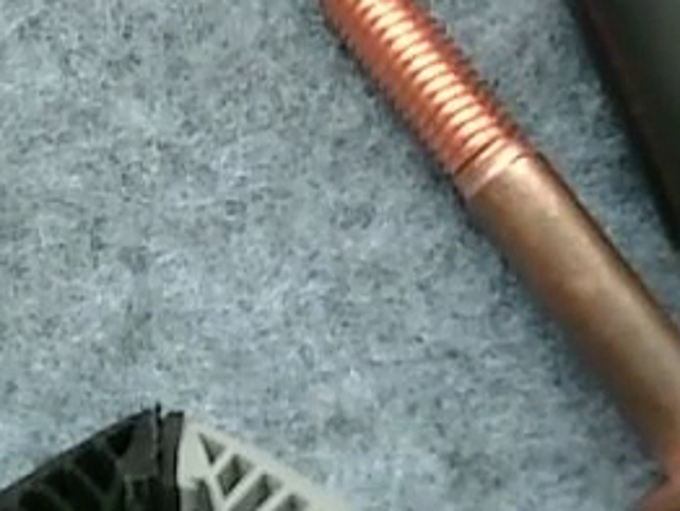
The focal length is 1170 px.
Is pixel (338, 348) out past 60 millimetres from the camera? yes
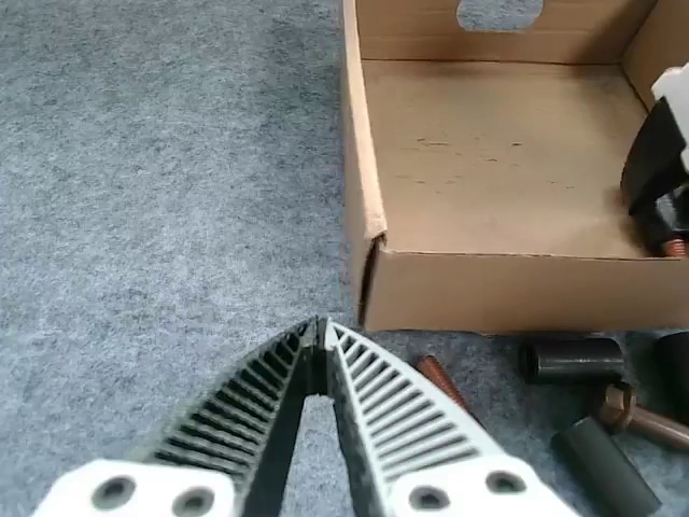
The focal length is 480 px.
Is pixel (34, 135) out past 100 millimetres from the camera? yes
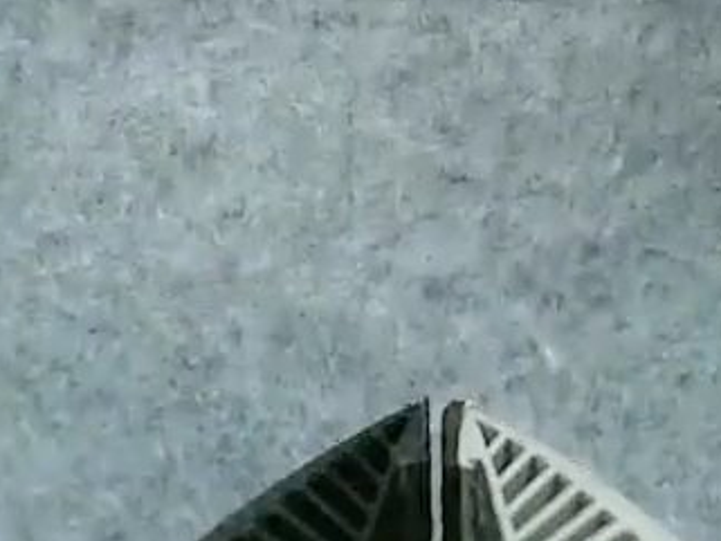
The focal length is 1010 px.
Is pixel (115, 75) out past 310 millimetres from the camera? no
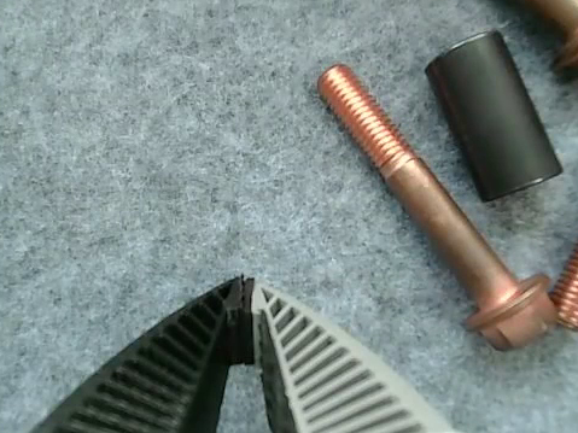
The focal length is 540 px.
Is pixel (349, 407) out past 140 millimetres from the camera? no
